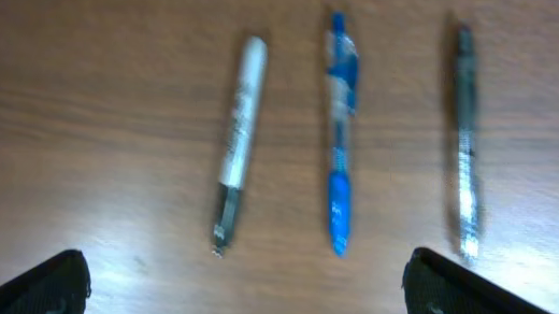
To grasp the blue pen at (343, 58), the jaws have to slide right.
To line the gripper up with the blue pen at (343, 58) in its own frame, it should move 4.9 cm right and 3.1 cm up.
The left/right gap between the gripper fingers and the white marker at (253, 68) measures 0.1 cm right.
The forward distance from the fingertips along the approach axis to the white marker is 12.3 cm.
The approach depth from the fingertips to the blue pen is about 11.7 cm.
